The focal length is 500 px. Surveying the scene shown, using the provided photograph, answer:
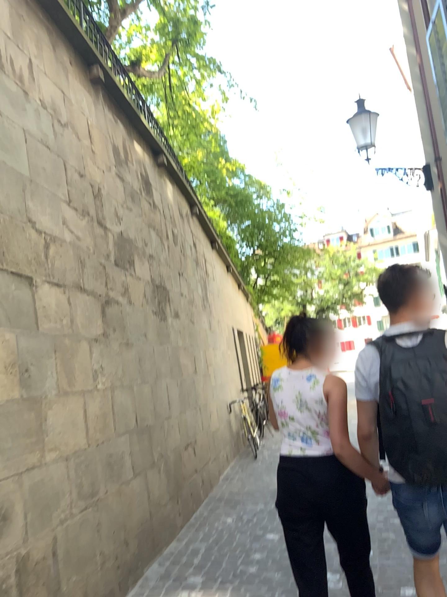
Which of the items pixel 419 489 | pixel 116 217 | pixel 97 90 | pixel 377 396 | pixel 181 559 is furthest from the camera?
pixel 97 90

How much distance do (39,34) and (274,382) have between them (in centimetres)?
305

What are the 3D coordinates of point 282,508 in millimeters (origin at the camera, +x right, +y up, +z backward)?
(254, -937, -2223)

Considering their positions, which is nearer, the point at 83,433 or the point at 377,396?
the point at 377,396

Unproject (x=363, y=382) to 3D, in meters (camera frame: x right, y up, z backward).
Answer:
(0.56, -0.34, -2.01)

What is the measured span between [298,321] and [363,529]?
97 centimetres

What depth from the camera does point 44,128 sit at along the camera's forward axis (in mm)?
3350

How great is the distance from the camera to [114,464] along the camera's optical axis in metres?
3.51

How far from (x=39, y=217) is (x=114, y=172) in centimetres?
170

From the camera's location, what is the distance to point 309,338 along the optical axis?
2316 mm

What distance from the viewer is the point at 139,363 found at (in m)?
4.32

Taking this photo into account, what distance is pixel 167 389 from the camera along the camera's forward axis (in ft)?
16.2

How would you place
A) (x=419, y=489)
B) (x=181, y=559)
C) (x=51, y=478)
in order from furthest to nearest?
(x=181, y=559) → (x=51, y=478) → (x=419, y=489)

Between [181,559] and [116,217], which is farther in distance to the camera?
[116,217]

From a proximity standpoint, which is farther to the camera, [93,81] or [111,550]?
[93,81]

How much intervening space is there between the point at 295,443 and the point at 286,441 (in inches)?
1.9

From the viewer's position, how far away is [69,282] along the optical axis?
329cm

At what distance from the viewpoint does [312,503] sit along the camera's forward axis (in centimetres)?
216

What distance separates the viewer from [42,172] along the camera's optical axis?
3186 mm

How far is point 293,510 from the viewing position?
2.18 m

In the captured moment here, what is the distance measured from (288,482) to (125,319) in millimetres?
2360

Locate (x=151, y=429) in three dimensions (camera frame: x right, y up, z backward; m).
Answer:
(-0.64, -1.15, -4.36)

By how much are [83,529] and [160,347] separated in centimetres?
222
